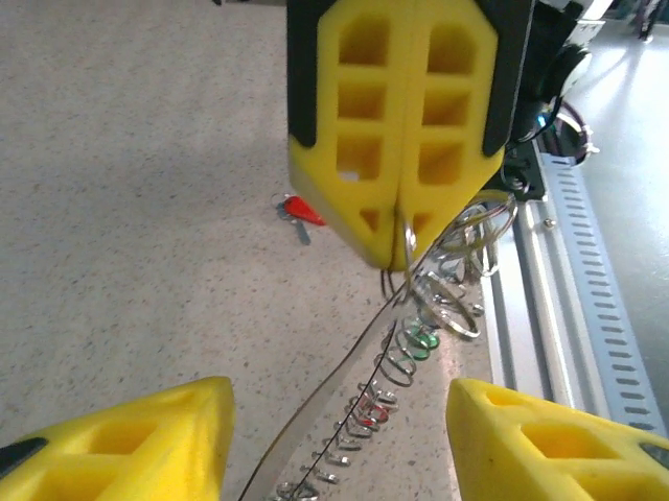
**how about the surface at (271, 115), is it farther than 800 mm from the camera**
no

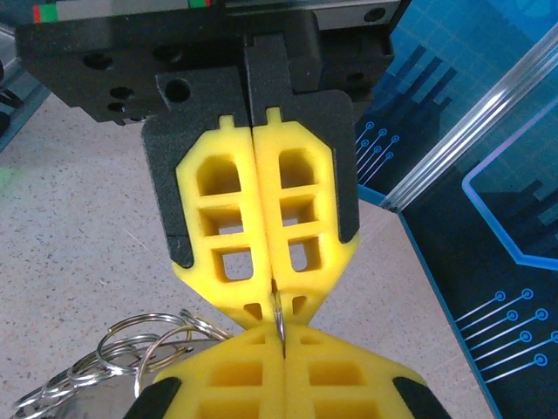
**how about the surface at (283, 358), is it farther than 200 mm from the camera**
no

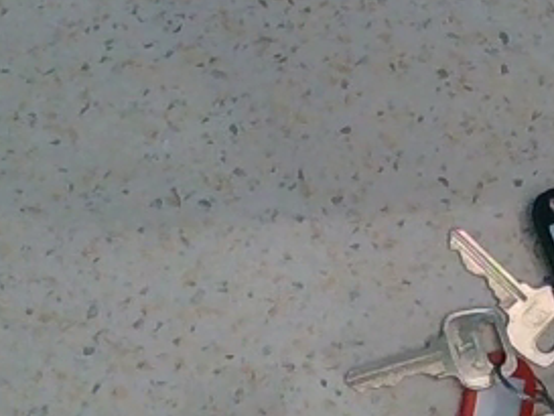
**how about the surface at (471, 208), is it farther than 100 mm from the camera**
yes

